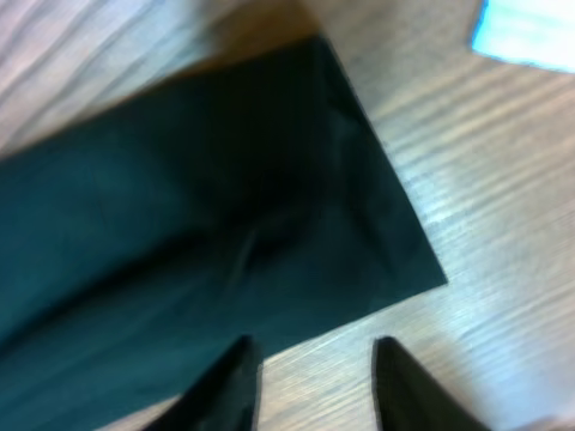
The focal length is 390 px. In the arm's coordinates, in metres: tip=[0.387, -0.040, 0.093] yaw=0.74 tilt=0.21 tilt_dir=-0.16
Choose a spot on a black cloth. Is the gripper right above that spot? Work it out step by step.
Black cloth: pixel (200, 222)
Going straight down, the gripper lands at: (288, 173)
Gap right in the image ≈ -0.042 m
Gap up in the image ≈ -0.022 m
Image right, in the arm's axes = (cos(yaw), sin(yaw)) = (cos(0.74), sin(0.74)) = (0.738, 0.674)
Image up, in the arm's axes = (-sin(yaw), cos(yaw)) = (-0.674, 0.738)
Move = gap right × image right + gap up × image up = -0.042 × (0.738, 0.674) + (-0.022) × (-0.674, 0.738) = (-0.016, -0.045) m
New position = tip + move = (0.387, -0.040) + (-0.016, -0.045) = (0.371, -0.085) m
Distance to move = √((-0.016)² + (-0.045)²) = 0.048 m
Lined up (within 0.02 m)? 0.048 ≥ 0.02, so no
